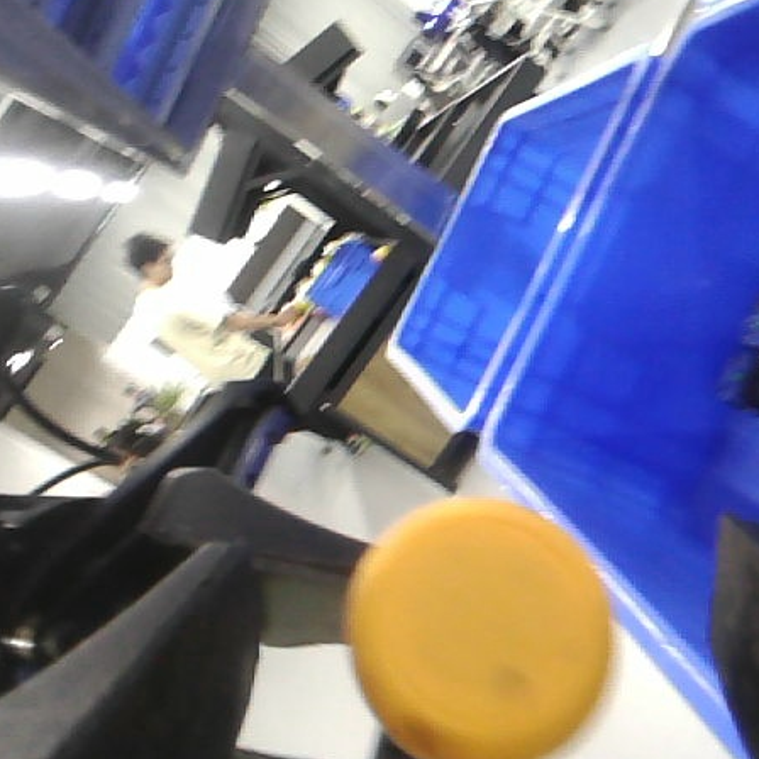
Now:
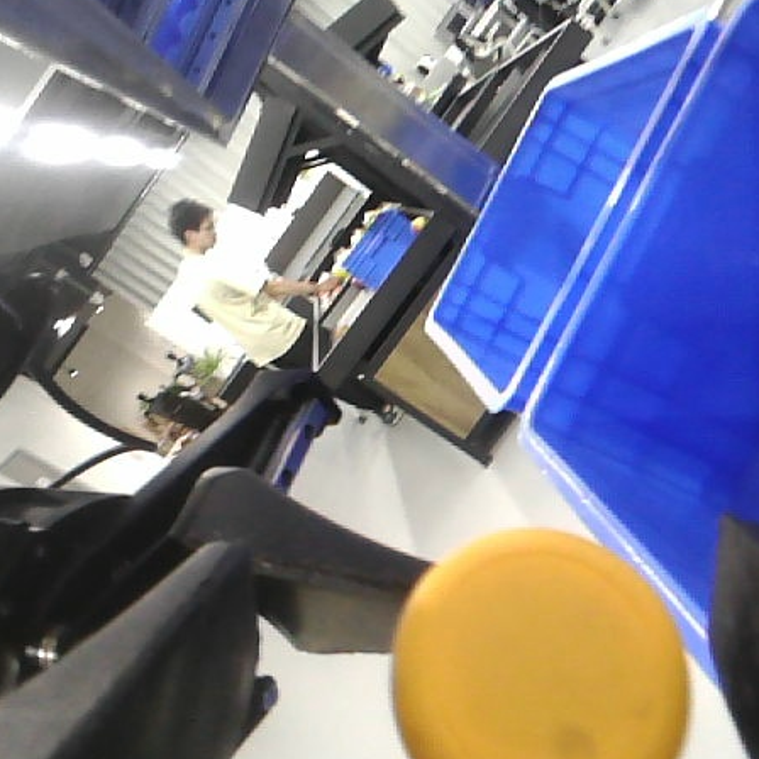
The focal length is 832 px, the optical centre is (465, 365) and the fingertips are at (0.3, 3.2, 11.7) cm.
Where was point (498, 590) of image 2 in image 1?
[444, 548]
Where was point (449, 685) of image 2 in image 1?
[399, 632]
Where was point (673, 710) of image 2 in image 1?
[598, 653]
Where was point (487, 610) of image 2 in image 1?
[433, 566]
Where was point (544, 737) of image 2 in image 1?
[484, 677]
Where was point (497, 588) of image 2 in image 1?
[442, 547]
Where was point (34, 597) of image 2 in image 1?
[10, 590]
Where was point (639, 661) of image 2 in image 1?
[569, 611]
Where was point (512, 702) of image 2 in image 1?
[456, 645]
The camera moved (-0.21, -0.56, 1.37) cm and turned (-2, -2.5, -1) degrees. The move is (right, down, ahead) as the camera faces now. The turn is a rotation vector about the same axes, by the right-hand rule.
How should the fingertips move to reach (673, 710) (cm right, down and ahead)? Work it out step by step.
Match in image 1: (598, 653)
Lens distortion: small
Corrected for the turn = (598, 653) rotated by (2, 2.5, 1) degrees = (629, 626)
Disparity in y = 626 - 710 = -84 px
Pixels from centre = 626 - 365 = 261 px
Depth = (focal length · move down - pixels from centre · move ahead) / disparity = (832 · (-0.56) - 261 · 1.37) / (-84) = (-465.92 - 357.57) / (-84) = -823.49 / (-84) = 9.8 cm
Right of the camera = (x - centre x) · depth / focal length = (673 - 465) · 9.8 / 832 = 2.5 cm
Down from the camera = (y - centre y) · depth / focal length = (710 - 365) · 9.8 / 832 = 4.1 cm
From the fingertips = (right, down, depth) - fingertips = (2.5, 4.1, 9.8) - (0.3, 3.2, 11.7) = (2.2, 0.9, -1.9) cm
Between the fingers? maybe
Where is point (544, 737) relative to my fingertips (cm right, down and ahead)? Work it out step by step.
Match in image 1: (484, 677)
Lens distortion: small
Corrected for the turn = (484, 677) rotated by (2, 2.5, 1) degrees = (515, 645)
Disparity in y = 645 - 737 = -92 px
Pixels from centre = 645 - 365 = 280 px
Depth = (focal length · move down - pixels from centre · move ahead) / disparity = (832 · (-0.56) - 280 · 1.37) / (-92) = (-465.92 - 383.6) / (-92) = -849.52 / (-92) = 9.2 cm
Right of the camera = (x - centre x) · depth / focal length = (544 - 465) · 9.2 / 832 = 0.9 cm
Down from the camera = (y - centre y) · depth / focal length = (737 - 365) · 9.2 / 832 = 4.1 cm
From the fingertips = (right, down, depth) - fingertips = (0.9, 4.1, 9.2) - (0.3, 3.2, 11.7) = (0.6, 0.9, -2.5) cm
Between the fingers? maybe
